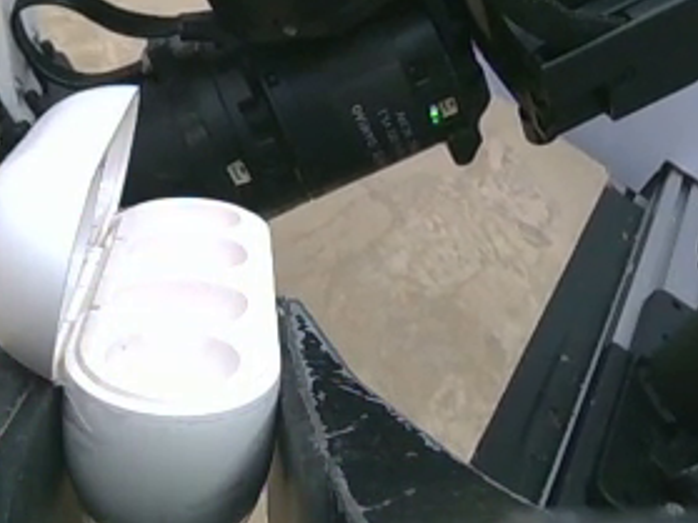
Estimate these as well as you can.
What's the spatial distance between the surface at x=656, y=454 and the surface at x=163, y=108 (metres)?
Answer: Just about 0.34 m.
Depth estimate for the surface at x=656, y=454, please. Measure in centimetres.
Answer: Approximately 50 cm.
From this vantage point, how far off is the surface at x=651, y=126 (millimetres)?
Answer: That's 772 mm.
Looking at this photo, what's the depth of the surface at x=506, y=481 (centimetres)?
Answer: 45 cm, roughly.
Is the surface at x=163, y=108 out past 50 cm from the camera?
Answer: no
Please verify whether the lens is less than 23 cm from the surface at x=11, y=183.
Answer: yes
